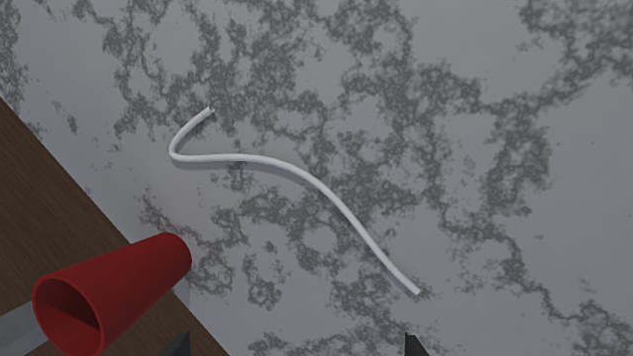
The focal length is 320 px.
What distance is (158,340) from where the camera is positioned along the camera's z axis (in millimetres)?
1690

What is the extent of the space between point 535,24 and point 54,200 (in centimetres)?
216.2

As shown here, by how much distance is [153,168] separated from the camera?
0.28m

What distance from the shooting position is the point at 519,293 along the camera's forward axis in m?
0.21

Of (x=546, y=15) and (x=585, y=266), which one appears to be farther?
(x=585, y=266)

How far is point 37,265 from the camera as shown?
1.88 m

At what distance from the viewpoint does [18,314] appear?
1.40m

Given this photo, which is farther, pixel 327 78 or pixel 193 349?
pixel 193 349

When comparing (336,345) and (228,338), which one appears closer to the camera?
(336,345)

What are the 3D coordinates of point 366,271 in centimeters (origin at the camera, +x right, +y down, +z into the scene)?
(3.7, 7.0, 23.7)

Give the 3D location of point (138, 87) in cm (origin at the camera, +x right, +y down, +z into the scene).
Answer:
(-14.8, -7.6, 26.5)

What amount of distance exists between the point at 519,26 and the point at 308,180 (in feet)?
0.51

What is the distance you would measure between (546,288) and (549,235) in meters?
0.04

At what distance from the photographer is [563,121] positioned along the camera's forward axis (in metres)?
0.18

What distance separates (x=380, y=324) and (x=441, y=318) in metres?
0.04

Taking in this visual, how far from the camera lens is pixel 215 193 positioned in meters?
0.27

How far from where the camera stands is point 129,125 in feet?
0.91

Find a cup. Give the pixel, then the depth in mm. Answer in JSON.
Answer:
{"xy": [108, 293], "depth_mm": 208}
